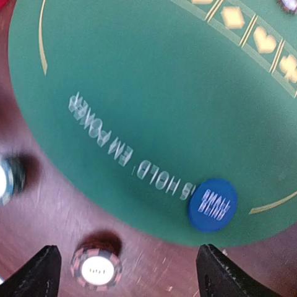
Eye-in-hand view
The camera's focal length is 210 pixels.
How much lateral travel brings the tool tip in line with the blue disc at (212, 204)?
(A) right: 7.5cm
(B) left: 7.5cm
(A)
What is the depth gap between the gripper fingertips and the blue disc at (212, 204), along the approach direction only?
(A) 7.3cm
(B) 12.0cm
(A)
